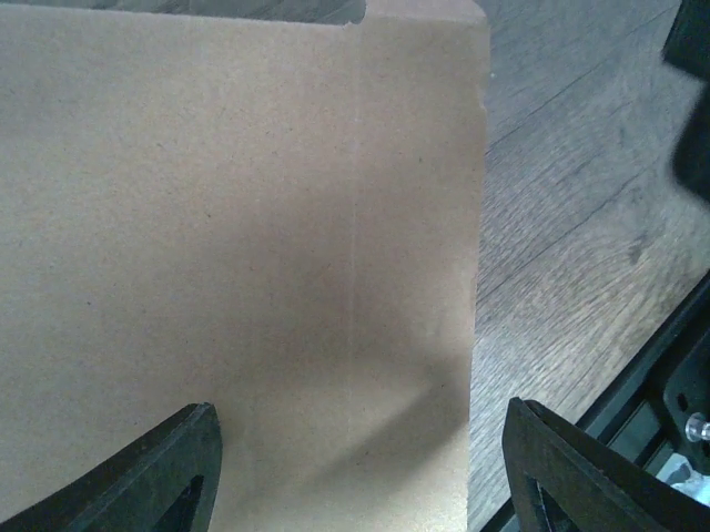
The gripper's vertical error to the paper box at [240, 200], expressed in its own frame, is 47 mm up.
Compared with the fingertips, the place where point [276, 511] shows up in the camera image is lower.
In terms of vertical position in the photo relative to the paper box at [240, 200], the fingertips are further down.
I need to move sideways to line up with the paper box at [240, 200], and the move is 25 mm to the left.
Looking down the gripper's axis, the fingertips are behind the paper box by 16 mm.
